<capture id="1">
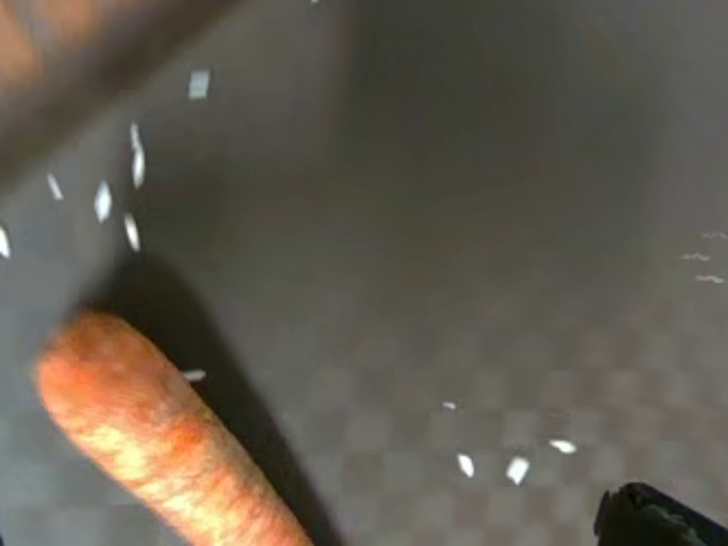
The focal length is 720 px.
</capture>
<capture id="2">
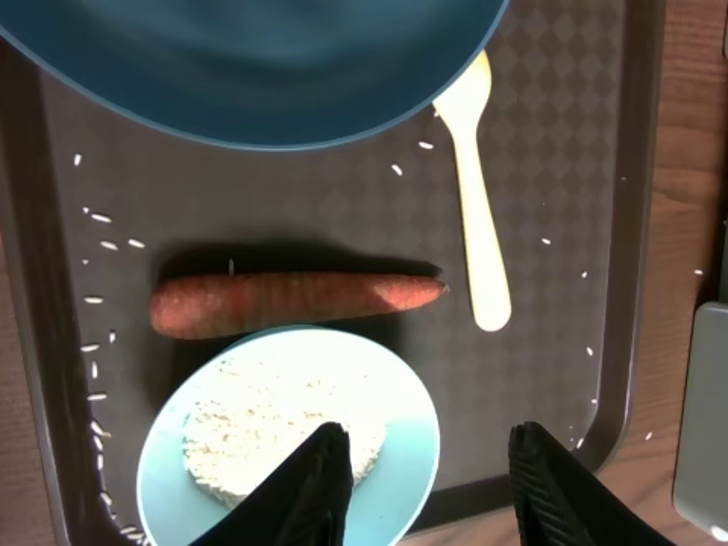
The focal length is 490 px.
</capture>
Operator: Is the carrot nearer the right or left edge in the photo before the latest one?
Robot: left
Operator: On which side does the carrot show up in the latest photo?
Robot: left
